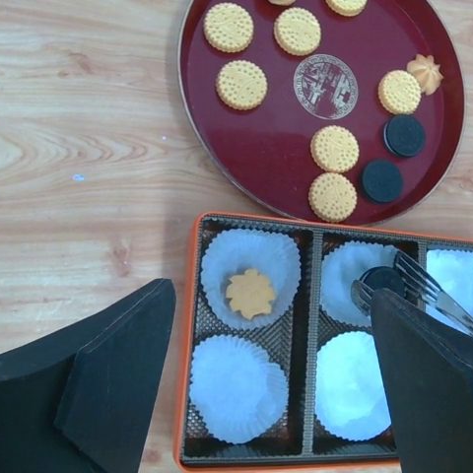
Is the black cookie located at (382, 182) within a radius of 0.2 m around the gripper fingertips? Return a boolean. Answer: false
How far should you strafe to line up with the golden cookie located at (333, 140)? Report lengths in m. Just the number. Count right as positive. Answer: +0.056
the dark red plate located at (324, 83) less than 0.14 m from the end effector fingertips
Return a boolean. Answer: false
